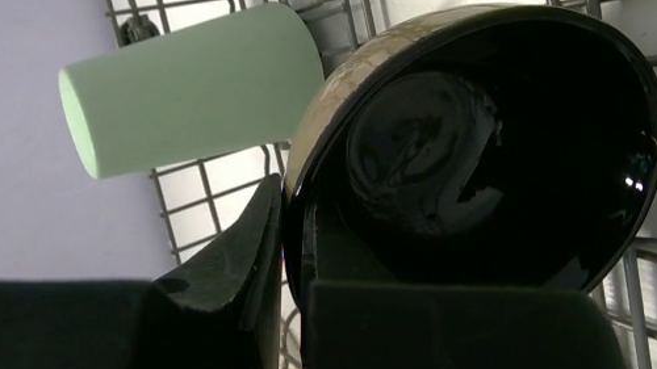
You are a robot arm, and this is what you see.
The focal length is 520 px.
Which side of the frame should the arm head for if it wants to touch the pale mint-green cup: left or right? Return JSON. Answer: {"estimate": "left"}
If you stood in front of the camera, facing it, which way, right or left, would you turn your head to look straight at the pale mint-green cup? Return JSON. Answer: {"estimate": "right"}
